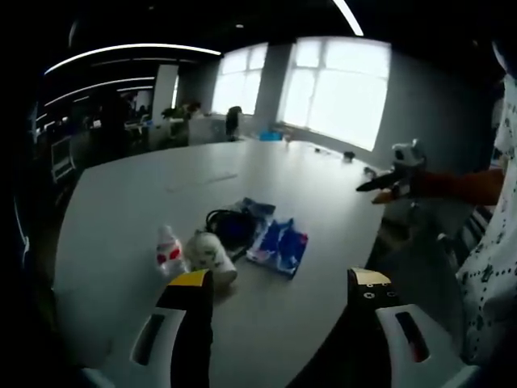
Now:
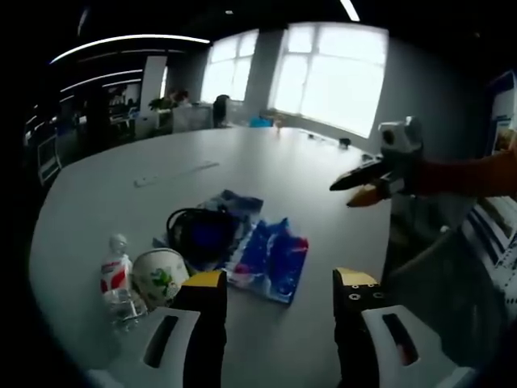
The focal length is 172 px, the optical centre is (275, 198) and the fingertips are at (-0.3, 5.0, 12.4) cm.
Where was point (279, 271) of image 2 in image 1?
[287, 254]
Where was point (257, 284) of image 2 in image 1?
[272, 259]
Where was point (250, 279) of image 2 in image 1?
[266, 257]
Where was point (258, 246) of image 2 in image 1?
[272, 237]
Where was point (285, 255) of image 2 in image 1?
[291, 244]
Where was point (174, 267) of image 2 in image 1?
[218, 245]
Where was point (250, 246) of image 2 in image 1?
[266, 237]
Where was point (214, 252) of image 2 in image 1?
[241, 240]
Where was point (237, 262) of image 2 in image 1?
[257, 246]
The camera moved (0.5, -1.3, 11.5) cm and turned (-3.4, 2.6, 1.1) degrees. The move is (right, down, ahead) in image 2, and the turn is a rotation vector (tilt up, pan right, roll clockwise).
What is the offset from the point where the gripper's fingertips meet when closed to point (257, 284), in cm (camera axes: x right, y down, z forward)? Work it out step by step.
Same point in image 1: (272, 259)
Lens distortion: too large to triangulate
Estimated depth ≈ 19.7 cm
Right of the camera ≈ -2.2 cm
Down from the camera ≈ 10.7 cm
From the fingertips = (right, down, depth) − fingertips = (-2.2, 10.7, 19.7) − (-0.3, 5.0, 12.4) = (-1.9, 5.7, 7.3) cm
Between the fingers? no
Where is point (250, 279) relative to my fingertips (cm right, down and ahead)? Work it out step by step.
Same point in image 1: (266, 257)
Lens distortion: too large to triangulate
Estimated depth ≈ 19.9 cm
Right of the camera ≈ -3.2 cm
Down from the camera ≈ 10.2 cm
From the fingertips = (right, down, depth) − fingertips = (-3.2, 10.2, 19.9) − (-0.3, 5.0, 12.4) = (-2.9, 5.2, 7.5) cm
Between the fingers? no
